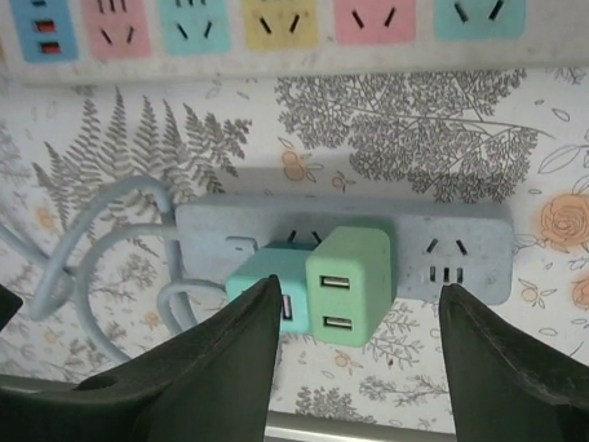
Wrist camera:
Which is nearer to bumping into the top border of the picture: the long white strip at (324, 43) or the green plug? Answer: The long white strip
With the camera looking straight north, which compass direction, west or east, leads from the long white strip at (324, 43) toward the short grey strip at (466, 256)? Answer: East
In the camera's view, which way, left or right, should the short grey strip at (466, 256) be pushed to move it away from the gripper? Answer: Right
